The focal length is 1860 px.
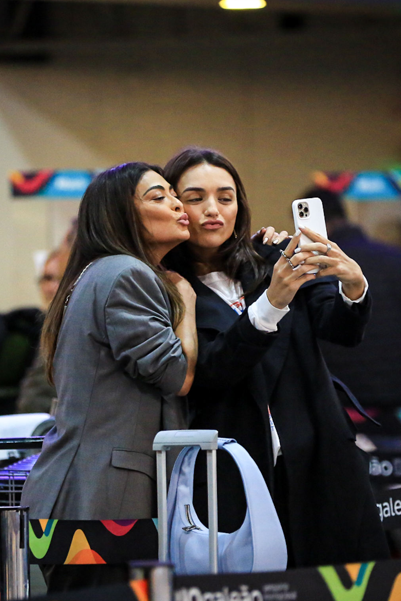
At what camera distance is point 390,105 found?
18.8 meters

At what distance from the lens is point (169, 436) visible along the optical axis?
4.20 metres

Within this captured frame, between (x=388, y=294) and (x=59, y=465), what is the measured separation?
5207 mm

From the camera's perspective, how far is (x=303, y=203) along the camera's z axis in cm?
465

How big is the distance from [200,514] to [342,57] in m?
14.2

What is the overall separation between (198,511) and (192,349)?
0.41 metres

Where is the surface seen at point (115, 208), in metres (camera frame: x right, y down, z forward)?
(-0.22, -0.24, 4.84)

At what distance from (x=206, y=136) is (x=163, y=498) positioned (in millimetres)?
13957

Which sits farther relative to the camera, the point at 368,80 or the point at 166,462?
the point at 368,80

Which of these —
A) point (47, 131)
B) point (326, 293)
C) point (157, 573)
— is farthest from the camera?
point (47, 131)

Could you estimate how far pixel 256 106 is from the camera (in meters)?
18.3

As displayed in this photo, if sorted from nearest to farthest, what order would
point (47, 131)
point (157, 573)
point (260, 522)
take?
point (157, 573), point (260, 522), point (47, 131)

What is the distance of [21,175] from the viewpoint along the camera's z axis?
12527mm

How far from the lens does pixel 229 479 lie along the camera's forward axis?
4739 mm

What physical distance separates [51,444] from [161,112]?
13527 mm

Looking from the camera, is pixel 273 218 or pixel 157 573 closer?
pixel 157 573

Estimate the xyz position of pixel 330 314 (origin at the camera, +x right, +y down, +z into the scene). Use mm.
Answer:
(339, 36, 4860)

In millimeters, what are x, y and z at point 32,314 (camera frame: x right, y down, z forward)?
(-934, 80, 10318)

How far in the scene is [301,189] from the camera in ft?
60.1

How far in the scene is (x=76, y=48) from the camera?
1723 cm

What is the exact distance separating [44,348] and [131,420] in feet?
1.71

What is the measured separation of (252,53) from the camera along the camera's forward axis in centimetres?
1824

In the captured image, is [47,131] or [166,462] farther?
[47,131]
